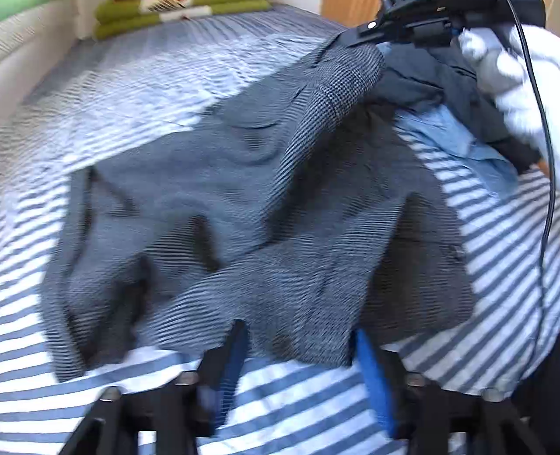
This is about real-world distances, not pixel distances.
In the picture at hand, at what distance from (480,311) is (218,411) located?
0.866 ft

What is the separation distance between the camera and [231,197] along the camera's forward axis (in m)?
0.23

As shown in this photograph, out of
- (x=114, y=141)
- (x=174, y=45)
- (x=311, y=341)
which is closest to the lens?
(x=311, y=341)

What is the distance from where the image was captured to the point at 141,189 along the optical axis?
0.24 metres

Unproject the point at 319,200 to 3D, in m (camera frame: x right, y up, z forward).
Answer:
(0.035, 0.024, 0.235)

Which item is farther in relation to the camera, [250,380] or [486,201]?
[486,201]

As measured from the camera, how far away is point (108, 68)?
0.56 m

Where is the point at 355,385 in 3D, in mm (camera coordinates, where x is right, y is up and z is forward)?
(56, -118, 171)

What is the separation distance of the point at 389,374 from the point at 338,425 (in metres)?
0.12

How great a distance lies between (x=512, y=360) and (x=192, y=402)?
0.30m

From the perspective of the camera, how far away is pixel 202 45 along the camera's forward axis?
0.60 m

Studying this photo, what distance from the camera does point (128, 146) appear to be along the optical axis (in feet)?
1.06

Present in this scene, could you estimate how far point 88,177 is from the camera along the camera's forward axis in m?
0.24

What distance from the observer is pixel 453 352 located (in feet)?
0.60

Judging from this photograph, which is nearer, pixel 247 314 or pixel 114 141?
pixel 247 314

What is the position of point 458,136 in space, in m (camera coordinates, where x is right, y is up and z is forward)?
(0.282, 0.156, 0.347)

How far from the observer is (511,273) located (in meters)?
0.23

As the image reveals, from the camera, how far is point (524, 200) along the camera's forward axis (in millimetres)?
319

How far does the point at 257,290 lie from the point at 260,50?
60.7 centimetres

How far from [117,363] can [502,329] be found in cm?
36.6

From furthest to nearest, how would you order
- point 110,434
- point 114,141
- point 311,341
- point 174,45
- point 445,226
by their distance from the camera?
point 174,45, point 114,141, point 445,226, point 311,341, point 110,434

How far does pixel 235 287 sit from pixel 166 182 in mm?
145

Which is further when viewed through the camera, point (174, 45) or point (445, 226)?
point (174, 45)
